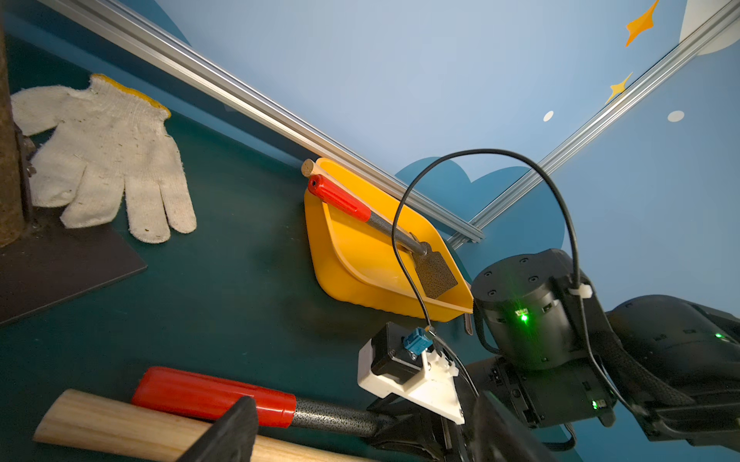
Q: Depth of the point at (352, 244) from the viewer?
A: Around 45.6 centimeters.
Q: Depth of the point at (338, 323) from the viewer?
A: Around 33.0 centimeters.
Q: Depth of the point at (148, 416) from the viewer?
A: Around 15.8 centimeters.
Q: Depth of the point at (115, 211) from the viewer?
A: Around 22.5 centimeters.
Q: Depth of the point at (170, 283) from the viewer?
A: Around 22.8 centimeters.
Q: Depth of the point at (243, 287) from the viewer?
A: Around 27.1 centimeters.
